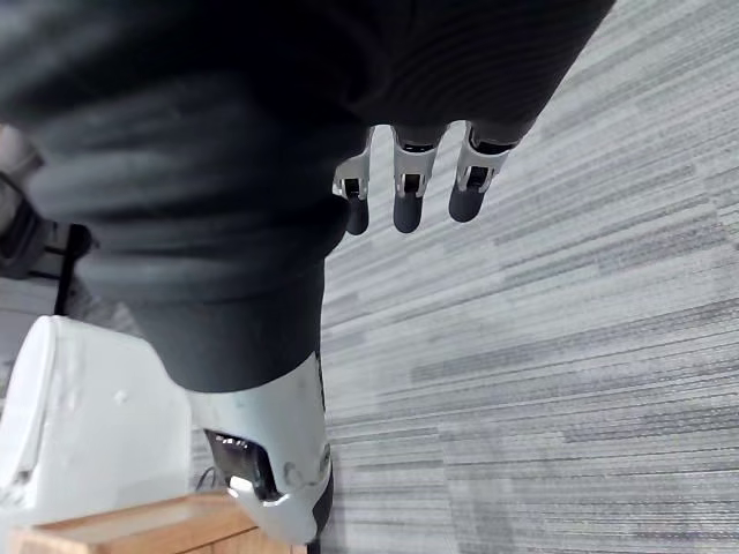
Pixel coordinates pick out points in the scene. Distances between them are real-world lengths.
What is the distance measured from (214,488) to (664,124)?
1.223 meters

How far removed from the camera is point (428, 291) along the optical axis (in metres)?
0.703

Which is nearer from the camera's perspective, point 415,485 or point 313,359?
point 313,359

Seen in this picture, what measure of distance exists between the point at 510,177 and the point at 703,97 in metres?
0.284

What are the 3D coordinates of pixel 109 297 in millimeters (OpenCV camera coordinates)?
(-45, 1, 63)

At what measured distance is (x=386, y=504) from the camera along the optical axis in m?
0.654

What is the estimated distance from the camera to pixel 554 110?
0.635 meters

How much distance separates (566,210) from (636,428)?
13.50 inches

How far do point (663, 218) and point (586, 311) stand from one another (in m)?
0.170

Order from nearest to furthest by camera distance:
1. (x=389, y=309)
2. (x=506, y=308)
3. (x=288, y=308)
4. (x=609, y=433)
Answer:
1. (x=288, y=308)
2. (x=609, y=433)
3. (x=506, y=308)
4. (x=389, y=309)

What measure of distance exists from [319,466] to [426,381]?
59.6 cm

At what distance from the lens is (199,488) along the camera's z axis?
963 mm

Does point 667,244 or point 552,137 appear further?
point 552,137

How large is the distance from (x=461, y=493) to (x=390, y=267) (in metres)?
0.446

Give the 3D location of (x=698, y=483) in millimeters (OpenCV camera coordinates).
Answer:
(422, 241, 425)

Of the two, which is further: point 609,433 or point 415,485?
point 415,485

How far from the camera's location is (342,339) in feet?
2.645

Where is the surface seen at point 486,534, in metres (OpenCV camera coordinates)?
(0.198, 0.384, 0.545)

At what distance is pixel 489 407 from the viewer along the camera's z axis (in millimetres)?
585

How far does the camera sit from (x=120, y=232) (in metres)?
0.054

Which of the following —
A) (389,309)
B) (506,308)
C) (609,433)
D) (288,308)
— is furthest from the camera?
(389,309)

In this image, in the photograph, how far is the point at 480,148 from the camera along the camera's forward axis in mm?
124

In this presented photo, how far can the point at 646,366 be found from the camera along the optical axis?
0.481 metres
